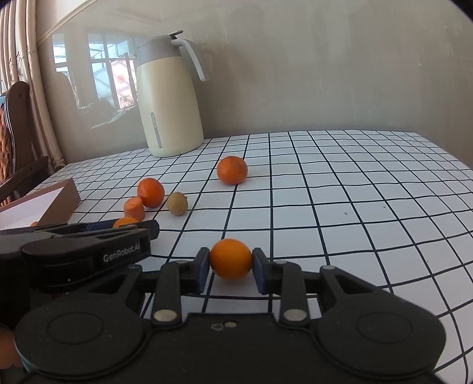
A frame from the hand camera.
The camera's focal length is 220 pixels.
Q1. How wide should I open the fingers to get around the small tan fruit near [176, 200]?
A1. About 2.4cm.

Q2. Tell me which of the cream thermos jug and the small tan fruit near [176, 200] sits nearer to the lens.
A2. The small tan fruit.

Q3. Distance between the cream thermos jug near [170, 113] and the small tan fruit near [176, 200] please
A3. About 25.0cm.

